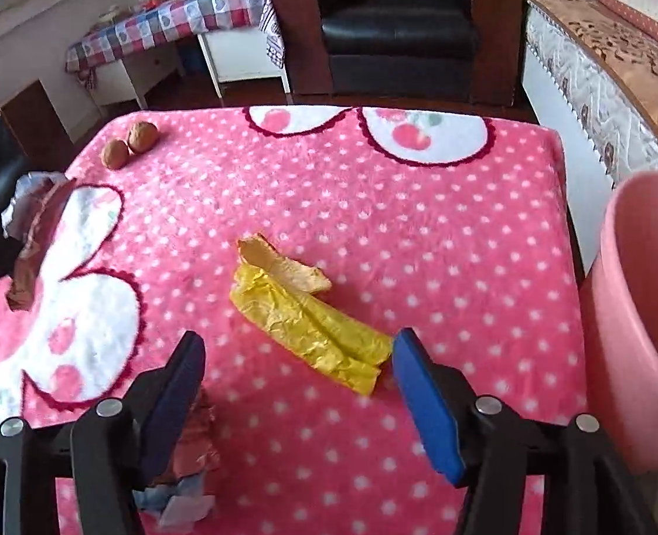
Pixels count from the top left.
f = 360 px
### Looking at this photo, what's the depth of the yellow wrapper at (304, 316)? Roughly is fine.
approximately 0.18 metres

### What is the depth value of the surface at (354, 375)? Roughly is fine.
approximately 0.16 metres

### What depth would a depth sensor at the camera report for the surface at (472, 434)? Roughly is fine.
approximately 0.07 metres

### How far is the surface at (101, 74) from where the picture was taken? Roughly is fine.
approximately 1.49 metres

